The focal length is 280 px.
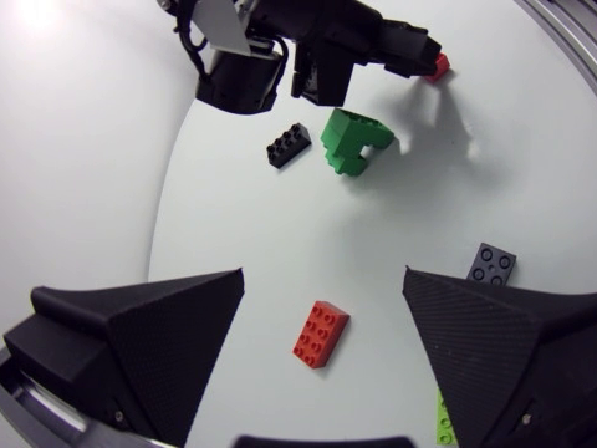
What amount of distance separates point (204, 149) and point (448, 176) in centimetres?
52.5

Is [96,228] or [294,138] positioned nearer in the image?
[294,138]

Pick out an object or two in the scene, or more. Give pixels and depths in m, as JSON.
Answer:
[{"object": "long red brick", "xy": [320, 335], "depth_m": 0.254}]

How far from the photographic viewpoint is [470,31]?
23.8 centimetres

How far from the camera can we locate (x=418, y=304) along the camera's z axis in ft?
0.316

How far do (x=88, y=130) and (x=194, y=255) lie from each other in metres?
0.498

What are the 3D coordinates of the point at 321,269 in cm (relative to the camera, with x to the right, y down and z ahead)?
(2.4, 4.9, 29.9)

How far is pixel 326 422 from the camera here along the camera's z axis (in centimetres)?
24.0

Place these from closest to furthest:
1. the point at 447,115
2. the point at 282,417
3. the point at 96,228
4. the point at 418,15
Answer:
the point at 447,115, the point at 282,417, the point at 418,15, the point at 96,228

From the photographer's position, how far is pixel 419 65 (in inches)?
7.81

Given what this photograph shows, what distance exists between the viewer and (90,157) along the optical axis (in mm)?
586

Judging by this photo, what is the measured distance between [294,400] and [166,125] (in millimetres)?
839

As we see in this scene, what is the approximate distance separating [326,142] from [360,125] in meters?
0.039

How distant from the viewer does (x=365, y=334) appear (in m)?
0.245

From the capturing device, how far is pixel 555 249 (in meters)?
0.150

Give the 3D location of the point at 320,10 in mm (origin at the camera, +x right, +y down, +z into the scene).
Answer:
(13, -161, 170)

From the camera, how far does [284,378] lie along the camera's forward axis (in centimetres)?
29.0

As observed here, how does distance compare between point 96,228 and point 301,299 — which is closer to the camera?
point 301,299
